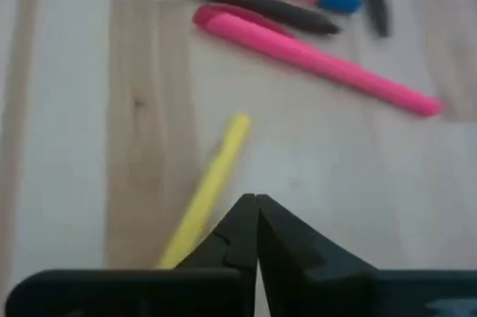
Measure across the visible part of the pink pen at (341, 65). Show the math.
Physical size ≈ 14.6 cm
Edge pixels: (197, 9), (442, 104)
Size in pixels = √((442 − 197)² + (104 − 9)²) = 263 px
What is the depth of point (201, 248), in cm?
6.7
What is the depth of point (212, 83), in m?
0.153
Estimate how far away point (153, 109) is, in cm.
14.5
